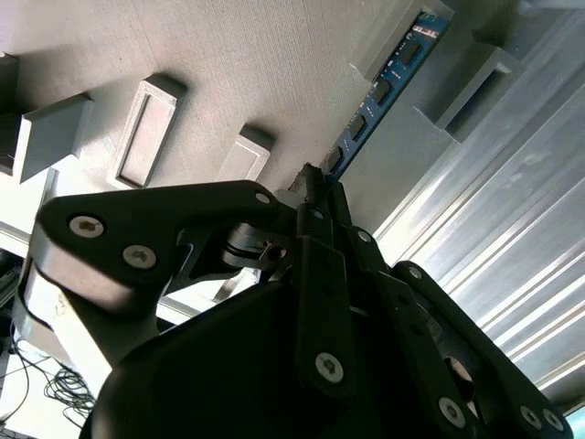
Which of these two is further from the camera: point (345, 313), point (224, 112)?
point (224, 112)
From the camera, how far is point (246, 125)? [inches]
about 6.9 inches
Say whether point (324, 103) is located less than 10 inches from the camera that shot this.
yes
